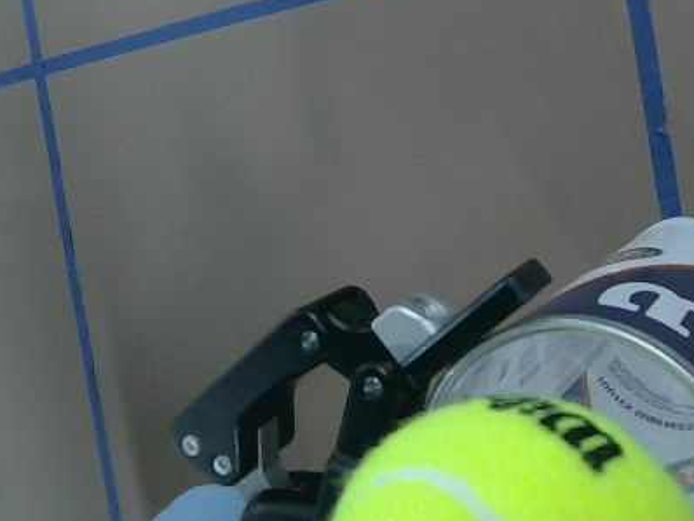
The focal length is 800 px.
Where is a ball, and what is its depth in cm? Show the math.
Pixel: (487, 483)
Edges: (347, 483), (675, 483)
Size in the image = 675 − 347 = 328 px
Actual size ≈ 5.4 cm
Distance = focal length × actual size ÷ size in the image = 800 × 5.4 ÷ 328 = 13.2 cm
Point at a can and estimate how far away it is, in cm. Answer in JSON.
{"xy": [666, 338], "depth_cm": 19.0}
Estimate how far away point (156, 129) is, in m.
0.505
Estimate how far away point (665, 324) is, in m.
0.195
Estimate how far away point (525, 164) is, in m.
0.402
